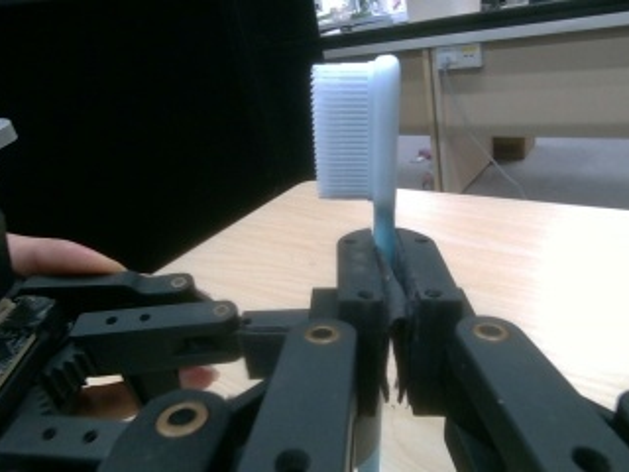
[request] Figure out whether point 276,75 or point 571,156 is nearer the camera.
[reply] Point 276,75
[request] Give the depth of point 32,400 relative to the camera. Use metres.
[reply] 0.12 meters
[request] Compare point 109,164 with point 285,105: which one is closer to the camera?
[reply] Point 109,164
[request] What's the depth of point 337,40 in this frame (metres)?
[reply] 1.30 meters
[request] How far back from the lens is point 278,26 (metres)?
[reply] 1.36 meters
[request] Point 285,105 from point 571,156, distance (metres)?
[reply] 1.46 meters
[request] Let me check the distance from point 337,40 to point 276,75. Use metres.
[reply] 0.26 meters
